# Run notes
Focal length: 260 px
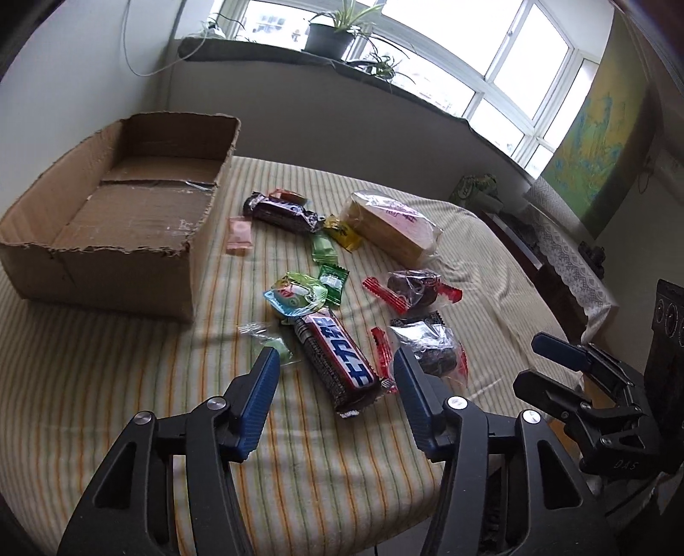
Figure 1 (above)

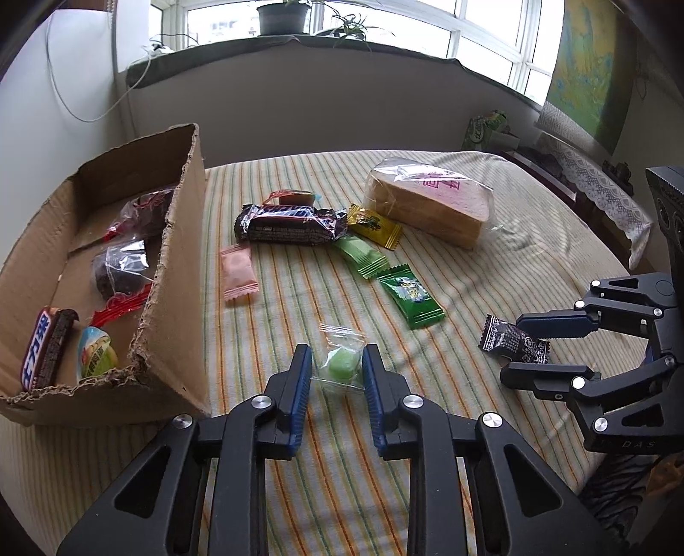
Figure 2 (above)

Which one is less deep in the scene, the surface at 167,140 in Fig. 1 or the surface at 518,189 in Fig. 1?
Depth-wise, of the surface at 167,140 in Fig. 1 and the surface at 518,189 in Fig. 1, the nearer is the surface at 167,140 in Fig. 1.

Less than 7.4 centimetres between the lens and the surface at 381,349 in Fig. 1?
No

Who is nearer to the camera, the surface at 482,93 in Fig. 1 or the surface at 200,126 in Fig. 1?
Of the two, the surface at 482,93 in Fig. 1 and the surface at 200,126 in Fig. 1, the one nearest the camera is the surface at 200,126 in Fig. 1.

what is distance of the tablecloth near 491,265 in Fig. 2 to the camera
The tablecloth near 491,265 in Fig. 2 lies at roughly 18.7 centimetres from the camera.

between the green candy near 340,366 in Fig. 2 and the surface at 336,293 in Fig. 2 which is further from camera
Of the pair the green candy near 340,366 in Fig. 2 and the surface at 336,293 in Fig. 2, the one farther out is the surface at 336,293 in Fig. 2.

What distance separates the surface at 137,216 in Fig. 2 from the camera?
Seen from the camera, the surface at 137,216 in Fig. 2 lies at a depth of 14.6 centimetres.

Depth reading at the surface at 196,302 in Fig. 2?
The distance between the lens and the surface at 196,302 in Fig. 2 is 12.5 centimetres.

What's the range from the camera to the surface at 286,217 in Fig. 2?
The distance between the lens and the surface at 286,217 in Fig. 2 is 17.2 centimetres.

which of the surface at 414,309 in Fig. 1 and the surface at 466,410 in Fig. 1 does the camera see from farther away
For the surface at 414,309 in Fig. 1 versus the surface at 466,410 in Fig. 1, the deeper object is the surface at 414,309 in Fig. 1.

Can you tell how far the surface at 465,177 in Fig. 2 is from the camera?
The surface at 465,177 in Fig. 2 is at a depth of 21.3 centimetres.

